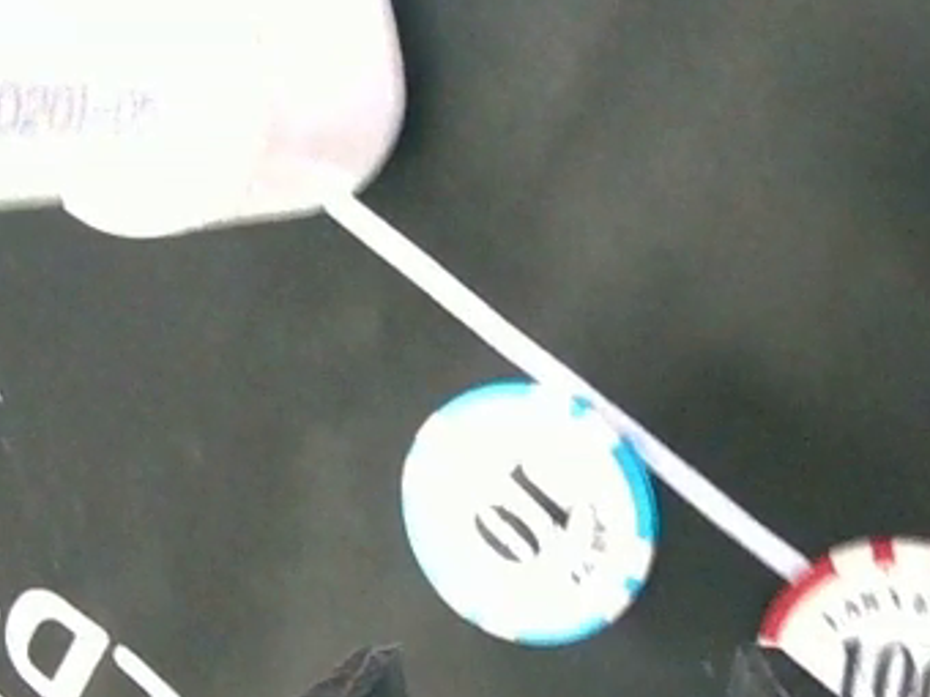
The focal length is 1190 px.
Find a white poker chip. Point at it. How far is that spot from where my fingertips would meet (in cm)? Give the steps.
Where the fingertips would meet: pixel (567, 667), depth ≈ 14.9 cm
White poker chip: pixel (526, 482), depth ≈ 17.9 cm
Forward = object depth − fingertip depth = 17.9 − 14.9 = 3.0 cm
Right of the fingertips ≈ -0.7 cm
Down from the fingertips ≈ -2.4 cm
Straight-line distance = √(forward² + right² + down²) = √(3.0² + (-0.7)² + (-2.4)²) = 3.9 cm
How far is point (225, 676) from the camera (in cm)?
21.0
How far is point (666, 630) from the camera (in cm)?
18.0
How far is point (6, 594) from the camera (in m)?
0.221
